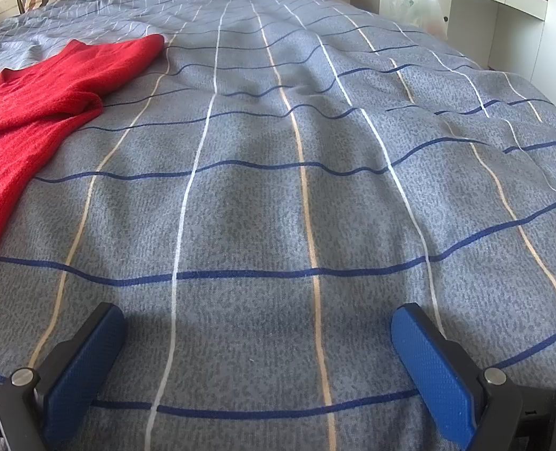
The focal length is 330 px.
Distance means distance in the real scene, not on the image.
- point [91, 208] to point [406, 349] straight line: 4.9 in.
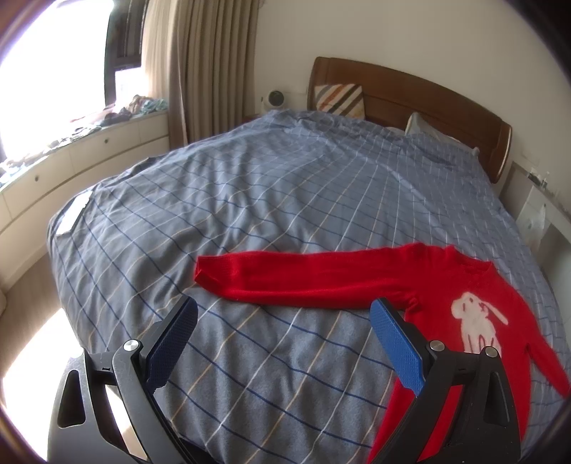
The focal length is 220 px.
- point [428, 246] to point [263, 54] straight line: 90.6 in.
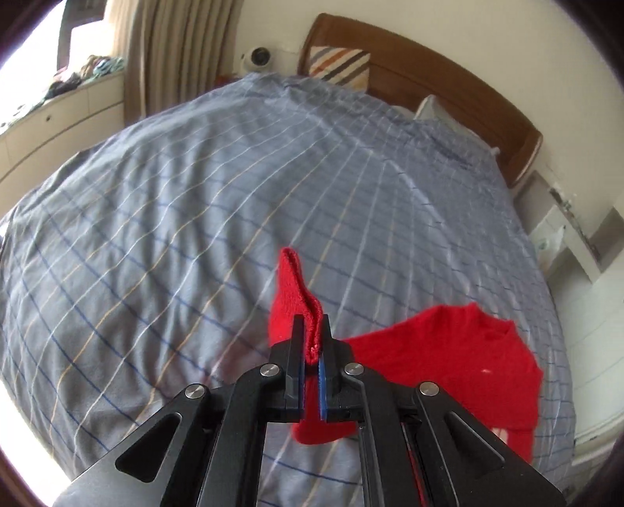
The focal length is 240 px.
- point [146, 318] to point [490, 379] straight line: 19.9 in.
